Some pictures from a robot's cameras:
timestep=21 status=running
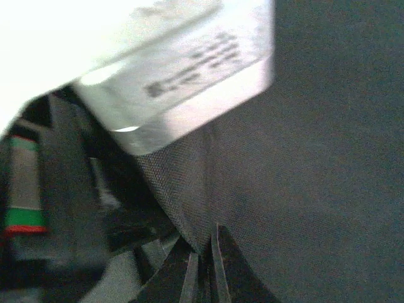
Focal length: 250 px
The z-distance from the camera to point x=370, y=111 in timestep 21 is 22cm.
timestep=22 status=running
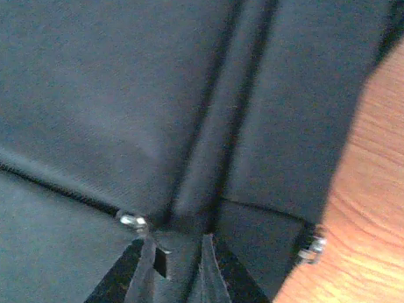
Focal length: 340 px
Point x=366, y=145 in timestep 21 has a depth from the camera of 21cm.
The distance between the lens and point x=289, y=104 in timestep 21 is 21cm.
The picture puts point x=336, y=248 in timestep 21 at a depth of 18cm.
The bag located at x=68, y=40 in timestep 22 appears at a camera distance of 13cm.
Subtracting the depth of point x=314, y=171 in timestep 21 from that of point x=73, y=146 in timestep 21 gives -12cm.
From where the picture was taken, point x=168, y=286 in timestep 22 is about 12cm away.
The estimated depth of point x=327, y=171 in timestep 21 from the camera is 20cm.
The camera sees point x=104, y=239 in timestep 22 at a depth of 12cm.
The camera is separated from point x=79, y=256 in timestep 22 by 13cm.
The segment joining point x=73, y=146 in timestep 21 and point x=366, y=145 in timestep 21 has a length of 22cm.
